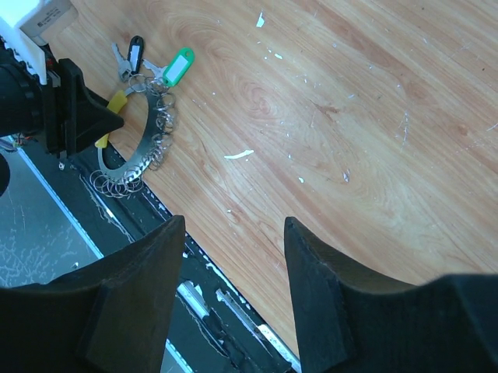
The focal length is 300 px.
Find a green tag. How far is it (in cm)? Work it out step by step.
Position in the image: (182, 62)
Edge pixels: (165, 85), (191, 50)
Apparent size = sqrt((191 - 165)**2 + (85 - 50)**2) = 44 px
Physical size ~ 4.9 cm
Depth = focal length * physical size / apparent size = 300 * 4.9 / 44 = 33.4 cm
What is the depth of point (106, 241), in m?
0.399
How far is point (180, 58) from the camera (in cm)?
33.9
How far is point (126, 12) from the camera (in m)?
0.368
